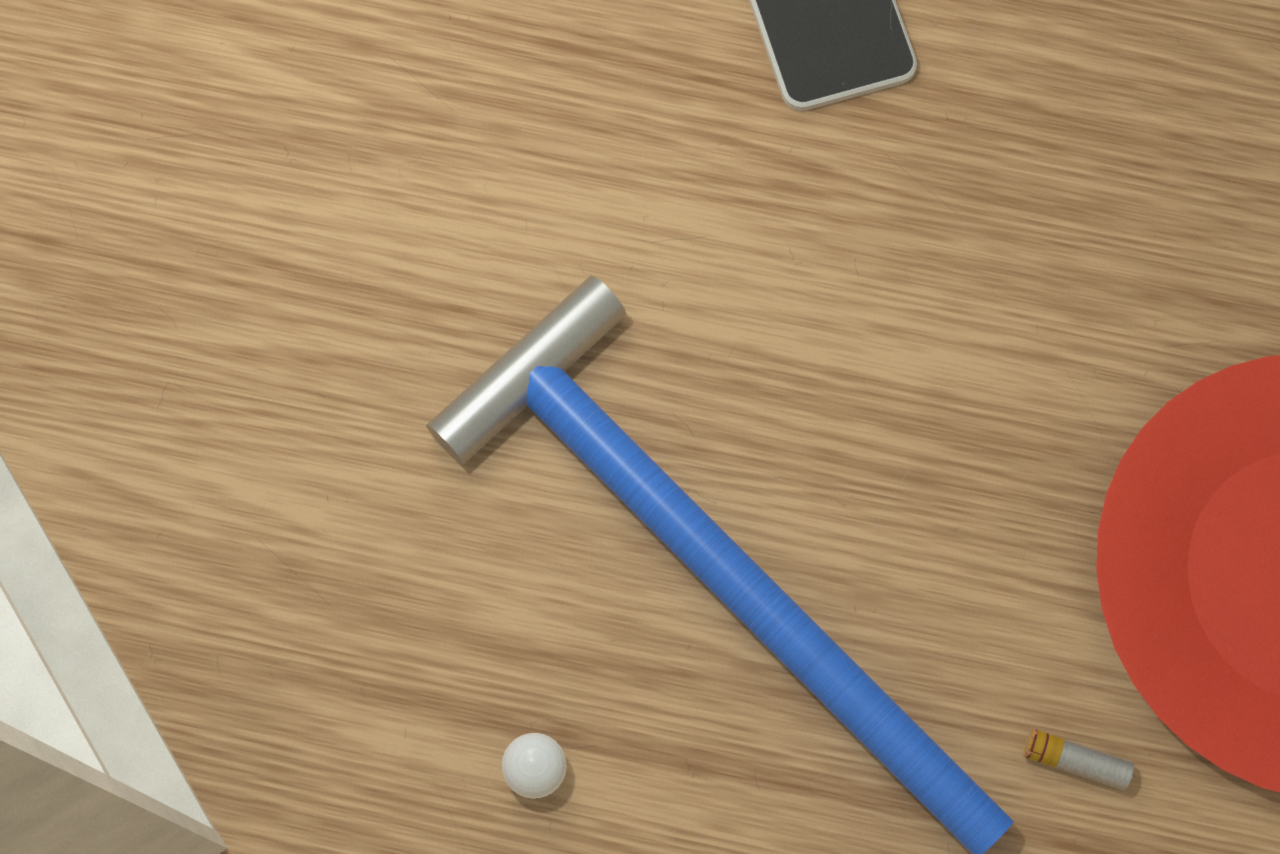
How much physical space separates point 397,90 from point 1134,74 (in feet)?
1.251

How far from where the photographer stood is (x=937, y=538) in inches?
42.52

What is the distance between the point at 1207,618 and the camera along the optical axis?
106.8cm

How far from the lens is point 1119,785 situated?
1039 millimetres

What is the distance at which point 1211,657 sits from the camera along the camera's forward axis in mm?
1061

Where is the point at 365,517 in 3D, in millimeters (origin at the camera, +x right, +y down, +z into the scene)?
(-134, 44, 1077)

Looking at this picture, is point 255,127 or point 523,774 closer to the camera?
point 523,774

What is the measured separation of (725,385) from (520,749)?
8.27 inches

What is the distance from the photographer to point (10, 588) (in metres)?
1.056

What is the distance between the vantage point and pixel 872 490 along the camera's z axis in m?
1.086

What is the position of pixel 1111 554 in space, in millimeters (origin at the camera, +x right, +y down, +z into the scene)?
(227, 61, 1064)

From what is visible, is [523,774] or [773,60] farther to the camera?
[773,60]

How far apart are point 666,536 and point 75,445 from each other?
0.294 meters

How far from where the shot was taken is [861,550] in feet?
3.536

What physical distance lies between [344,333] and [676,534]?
0.647 ft

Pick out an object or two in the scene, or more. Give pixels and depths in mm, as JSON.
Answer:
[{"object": "hammer", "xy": [705, 548], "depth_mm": 1051}, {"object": "battery", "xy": [1079, 759], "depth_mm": 1039}]

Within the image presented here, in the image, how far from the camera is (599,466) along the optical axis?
1.065 m
